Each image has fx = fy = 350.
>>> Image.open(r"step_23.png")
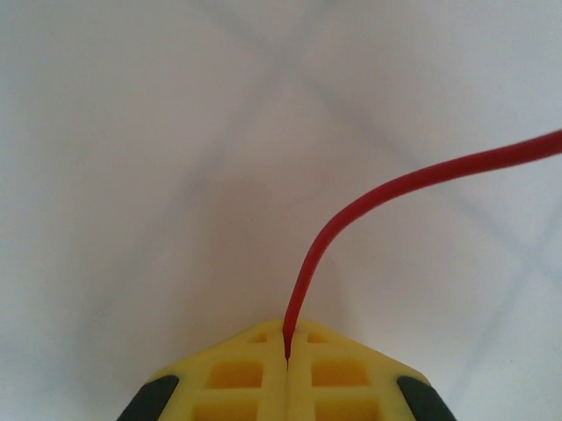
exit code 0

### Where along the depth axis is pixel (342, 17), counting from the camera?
3.8 in

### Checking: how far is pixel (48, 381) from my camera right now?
3.3 in

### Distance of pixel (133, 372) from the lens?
3.4 in

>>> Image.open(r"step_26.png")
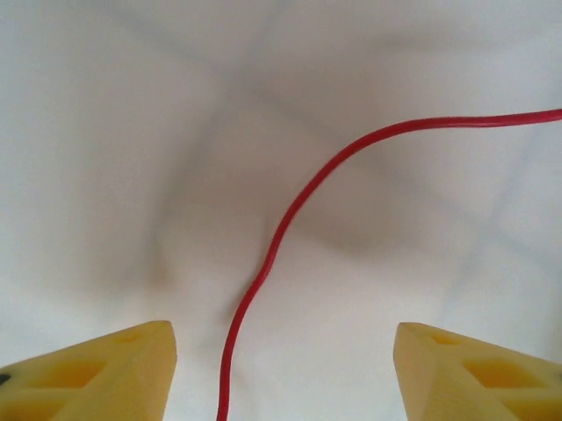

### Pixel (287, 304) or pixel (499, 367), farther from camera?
Pixel (287, 304)

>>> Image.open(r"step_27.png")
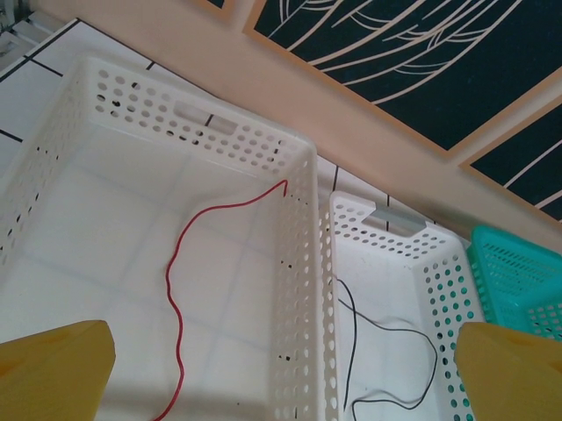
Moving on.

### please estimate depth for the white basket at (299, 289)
13.2 in

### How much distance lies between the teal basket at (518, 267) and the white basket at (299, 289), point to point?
14.7 in

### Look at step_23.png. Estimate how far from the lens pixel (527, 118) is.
4.2 in

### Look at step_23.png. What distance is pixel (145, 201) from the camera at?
3.5 in

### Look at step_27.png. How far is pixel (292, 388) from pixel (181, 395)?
3.7 in

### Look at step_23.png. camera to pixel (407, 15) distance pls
4.0 in

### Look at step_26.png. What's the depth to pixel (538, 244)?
4.8 in

